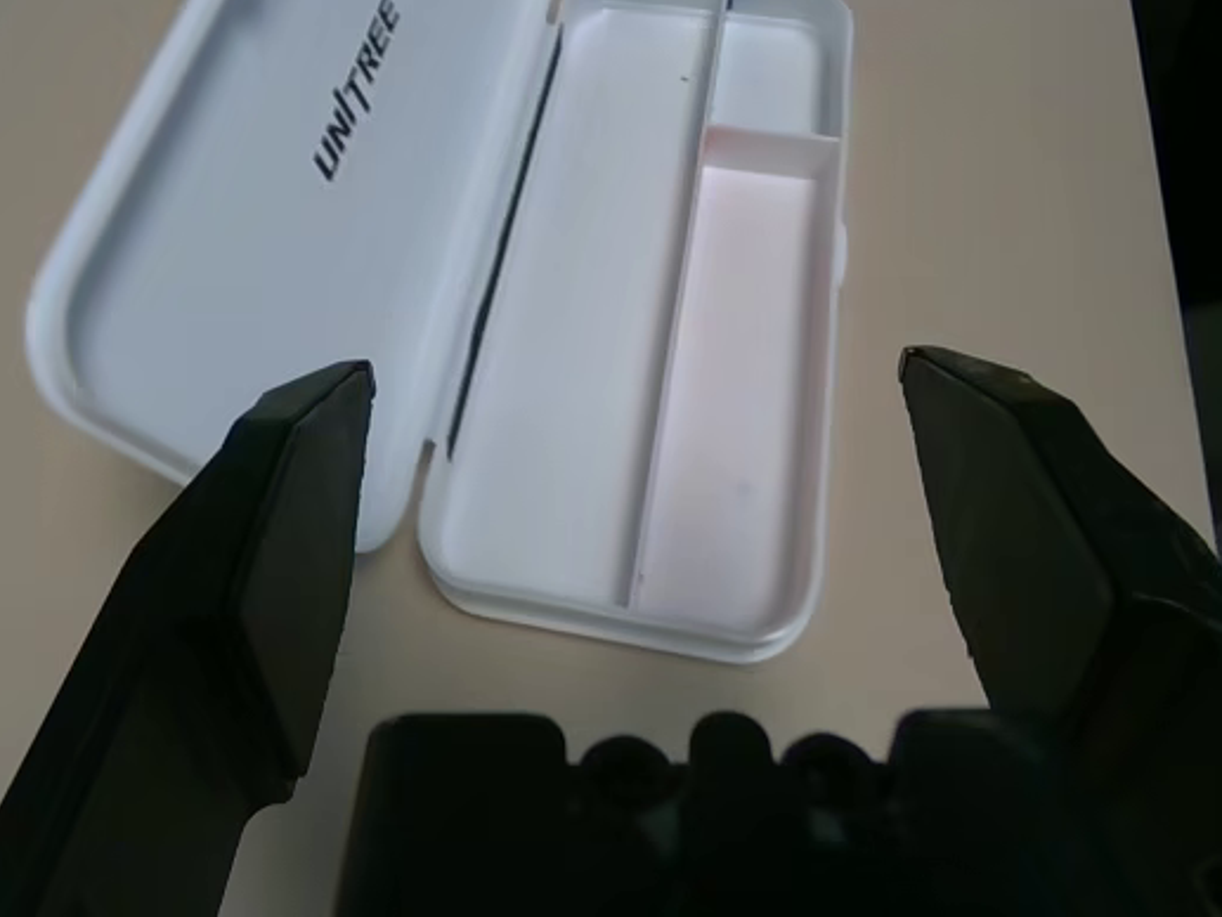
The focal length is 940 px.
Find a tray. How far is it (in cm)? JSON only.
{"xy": [660, 374], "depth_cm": 22.6}
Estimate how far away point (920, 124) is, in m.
0.273
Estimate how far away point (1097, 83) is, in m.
0.282
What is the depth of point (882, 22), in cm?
29.4
